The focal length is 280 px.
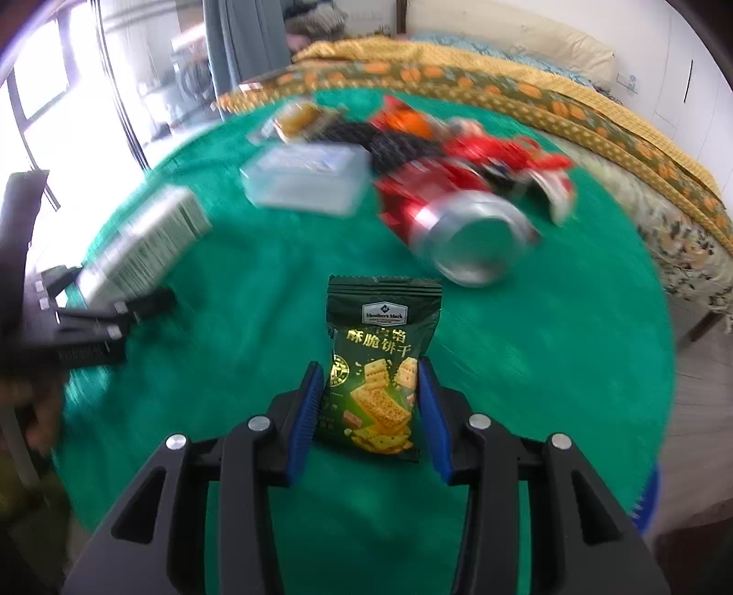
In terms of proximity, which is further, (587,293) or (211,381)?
(587,293)

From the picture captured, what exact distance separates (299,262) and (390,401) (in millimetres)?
107

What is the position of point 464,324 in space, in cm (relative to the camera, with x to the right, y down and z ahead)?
(5.3, 1.2, 14.7)

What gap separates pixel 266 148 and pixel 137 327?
238 millimetres

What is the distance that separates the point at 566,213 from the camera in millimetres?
197

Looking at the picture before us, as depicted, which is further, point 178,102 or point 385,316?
point 178,102

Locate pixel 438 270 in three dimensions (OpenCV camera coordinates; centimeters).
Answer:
(3.8, -1.7, 14.7)

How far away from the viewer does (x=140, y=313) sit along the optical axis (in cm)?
13.0

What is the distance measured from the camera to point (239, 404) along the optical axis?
0.404ft

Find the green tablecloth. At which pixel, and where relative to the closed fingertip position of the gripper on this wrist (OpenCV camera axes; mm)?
[550,366], offset (102, 0, 1)

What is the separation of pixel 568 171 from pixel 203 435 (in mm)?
433

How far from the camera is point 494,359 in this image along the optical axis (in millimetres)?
135

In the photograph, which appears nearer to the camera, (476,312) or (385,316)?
(385,316)

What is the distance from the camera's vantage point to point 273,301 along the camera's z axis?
0.16 m

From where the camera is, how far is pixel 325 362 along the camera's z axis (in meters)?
0.14

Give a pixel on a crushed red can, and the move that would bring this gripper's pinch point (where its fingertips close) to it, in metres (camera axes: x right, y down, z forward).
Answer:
(458,229), offset (0.043, -0.071, -0.003)

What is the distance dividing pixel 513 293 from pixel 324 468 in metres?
0.14

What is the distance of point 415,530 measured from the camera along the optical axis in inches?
3.58

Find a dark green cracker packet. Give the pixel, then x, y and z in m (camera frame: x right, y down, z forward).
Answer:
(378, 362), at (0.005, 0.024, 0.111)

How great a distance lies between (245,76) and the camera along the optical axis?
1128 millimetres
